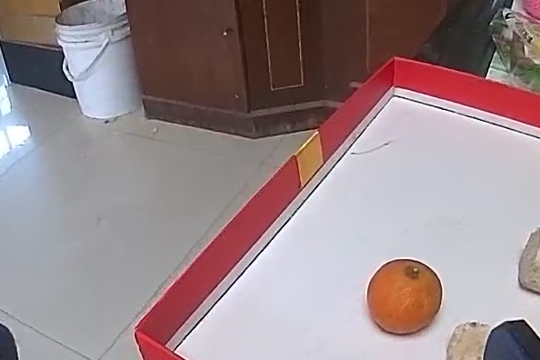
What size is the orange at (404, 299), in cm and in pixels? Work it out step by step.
True span: about 3.0 cm
Opposite edges: (404, 259), (404, 334)
Span in the image = 334 - 259 = 75 px
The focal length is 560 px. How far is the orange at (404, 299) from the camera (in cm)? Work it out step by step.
Distance = focal length * true span / span in the image = 560 * 3.0 / 75 = 22.4 cm
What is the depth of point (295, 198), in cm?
28.1
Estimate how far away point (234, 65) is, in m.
1.623
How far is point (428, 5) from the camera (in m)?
1.387
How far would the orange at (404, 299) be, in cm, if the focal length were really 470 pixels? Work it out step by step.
Distance = focal length * true span / span in the image = 470 * 3.0 / 75 = 18.8 cm
